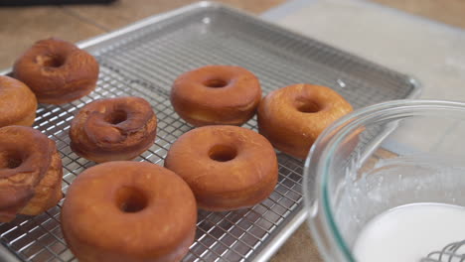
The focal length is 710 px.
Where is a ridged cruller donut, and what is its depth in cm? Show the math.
Pixel: (113, 129)
Edge pixels: (71, 139), (156, 119)
Size in the image = √((156 − 71)² + (139 − 119)²) = 87 px
Physical size ≈ 7.5 cm
Depth = focal length × physical size ÷ size in the image = 710 × 7.5 ÷ 87 = 61.2 cm
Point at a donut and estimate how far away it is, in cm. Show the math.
Pixel: (225, 166)
Edge pixels: (168, 152), (276, 180)
Size in the image = √((276 − 168)² + (180 − 152)²) = 112 px
Physical size ≈ 9.1 cm
Depth = focal length × physical size ÷ size in the image = 710 × 9.1 ÷ 112 = 57.7 cm
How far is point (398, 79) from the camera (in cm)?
79.3
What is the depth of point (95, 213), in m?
0.510
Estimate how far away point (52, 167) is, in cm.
55.8
